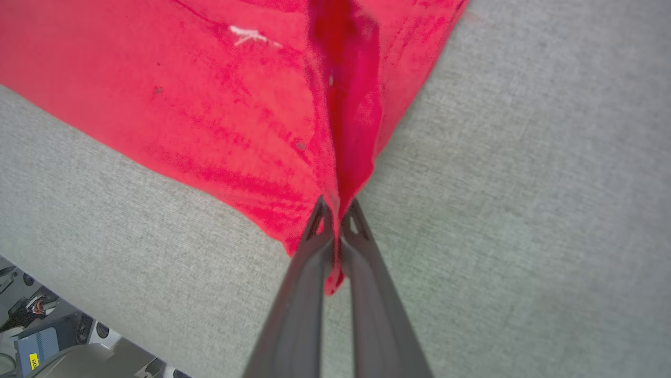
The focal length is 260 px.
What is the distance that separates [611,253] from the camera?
103 millimetres

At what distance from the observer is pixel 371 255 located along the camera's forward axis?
0.240ft

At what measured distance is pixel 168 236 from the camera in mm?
128

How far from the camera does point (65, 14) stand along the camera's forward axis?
12.0cm

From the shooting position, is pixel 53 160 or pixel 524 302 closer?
pixel 524 302

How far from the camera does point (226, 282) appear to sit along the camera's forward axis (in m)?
0.126

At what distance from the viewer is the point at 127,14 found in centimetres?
11.5

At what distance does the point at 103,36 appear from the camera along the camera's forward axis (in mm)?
119

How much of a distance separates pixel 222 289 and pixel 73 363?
332mm

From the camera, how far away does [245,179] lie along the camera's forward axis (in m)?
0.118

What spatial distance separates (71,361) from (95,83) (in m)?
0.358

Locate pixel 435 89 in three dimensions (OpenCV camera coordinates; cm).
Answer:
(4.3, -4.0, 10.7)

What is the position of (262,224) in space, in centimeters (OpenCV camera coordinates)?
(-3.3, 1.8, 11.8)

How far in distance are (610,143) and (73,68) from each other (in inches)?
9.94

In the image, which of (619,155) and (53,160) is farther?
(53,160)

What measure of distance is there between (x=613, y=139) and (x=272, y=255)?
15.6 cm

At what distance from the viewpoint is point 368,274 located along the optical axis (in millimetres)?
67

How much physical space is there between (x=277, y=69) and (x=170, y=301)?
0.132 m

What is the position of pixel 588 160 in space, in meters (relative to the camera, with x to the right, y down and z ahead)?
(0.107, -0.010, 0.102)

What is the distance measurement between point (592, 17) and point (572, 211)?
3.28 inches
